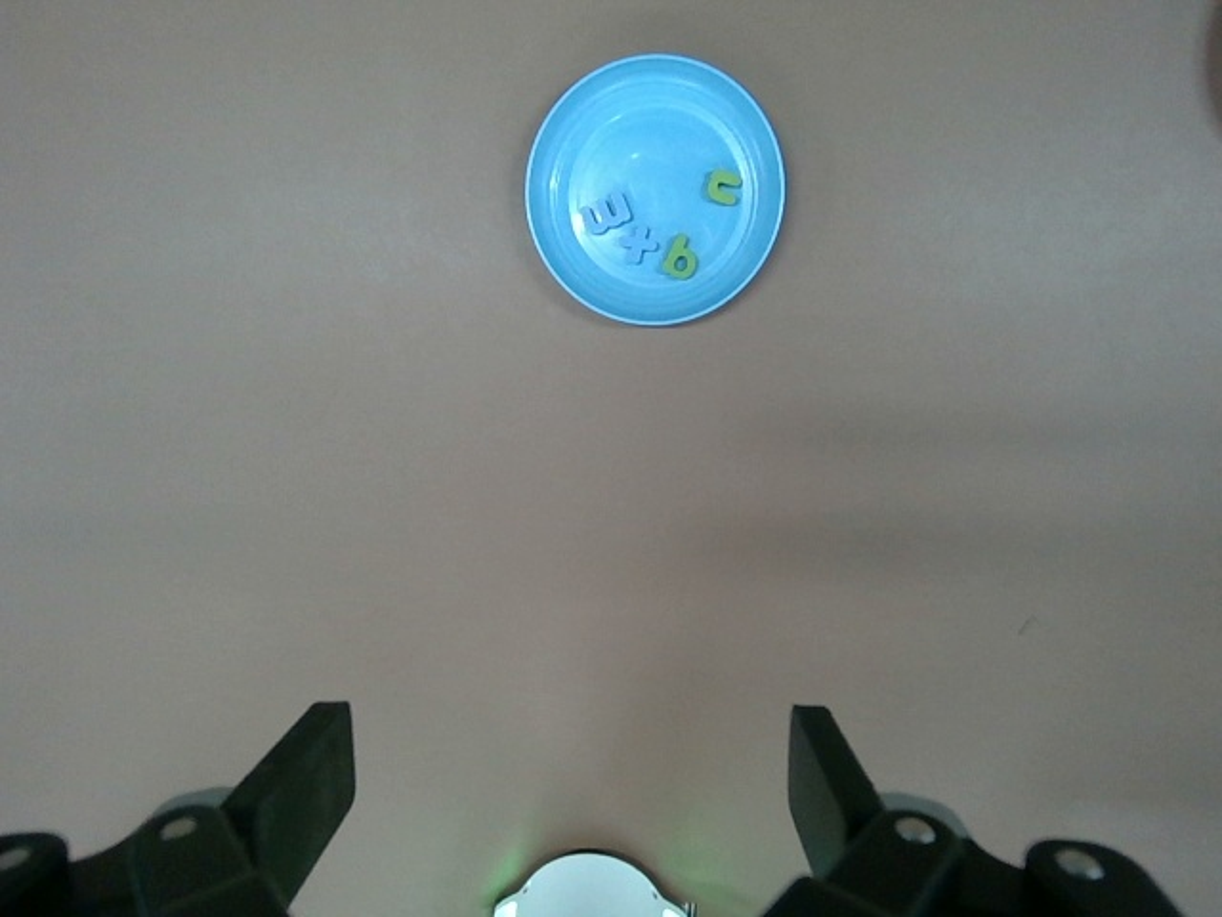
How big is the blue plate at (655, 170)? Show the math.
True size ≈ 19.8 cm
Edges: (654, 56), (654, 323)
Apparent size = 323 - 56 = 267 px
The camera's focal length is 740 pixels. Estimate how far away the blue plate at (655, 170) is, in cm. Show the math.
Depth = focal length · true size / apparent size = 740 · 19.8 / 267 = 54.9 cm
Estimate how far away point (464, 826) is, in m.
0.709
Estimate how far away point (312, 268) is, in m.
0.610
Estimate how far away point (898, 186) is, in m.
0.584
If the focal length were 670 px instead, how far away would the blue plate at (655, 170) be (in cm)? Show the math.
Depth = focal length · true size / apparent size = 670 · 19.8 / 267 = 49.7 cm
